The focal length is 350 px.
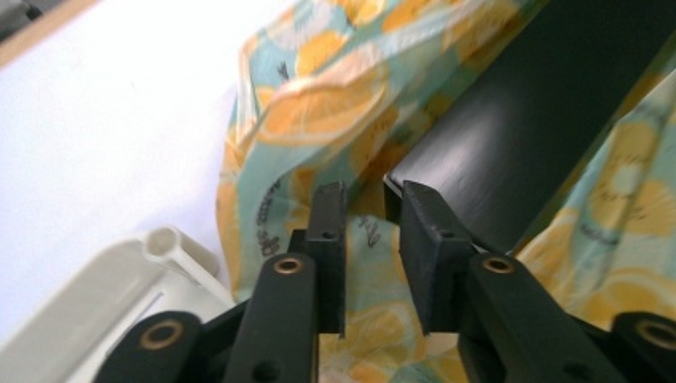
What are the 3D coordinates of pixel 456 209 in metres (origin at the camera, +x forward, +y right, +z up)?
(0.113, 0.039, -0.006)

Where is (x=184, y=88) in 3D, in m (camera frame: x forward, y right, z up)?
(0.236, -0.106, 0.071)

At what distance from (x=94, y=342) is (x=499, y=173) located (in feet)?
0.623

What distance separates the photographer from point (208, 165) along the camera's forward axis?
204 mm

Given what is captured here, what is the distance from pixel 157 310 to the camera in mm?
165

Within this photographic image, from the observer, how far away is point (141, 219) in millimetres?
193

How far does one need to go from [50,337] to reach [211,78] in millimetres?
170

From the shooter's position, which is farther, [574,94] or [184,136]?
[184,136]

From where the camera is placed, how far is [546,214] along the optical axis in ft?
0.374

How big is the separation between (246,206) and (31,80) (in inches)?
10.53

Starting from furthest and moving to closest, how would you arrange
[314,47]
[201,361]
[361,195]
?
[314,47]
[361,195]
[201,361]

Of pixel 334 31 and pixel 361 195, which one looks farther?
pixel 334 31

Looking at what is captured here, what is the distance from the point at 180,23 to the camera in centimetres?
27.1

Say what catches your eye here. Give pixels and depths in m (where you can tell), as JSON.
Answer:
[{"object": "box", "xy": [526, 136], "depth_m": 0.122}, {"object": "cloth", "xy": [319, 102]}]

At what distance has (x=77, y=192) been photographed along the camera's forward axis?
20.8 cm

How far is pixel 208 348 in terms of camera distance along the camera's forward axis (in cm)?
6.3

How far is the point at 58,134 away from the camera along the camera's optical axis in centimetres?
23.3

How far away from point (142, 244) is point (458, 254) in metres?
0.130
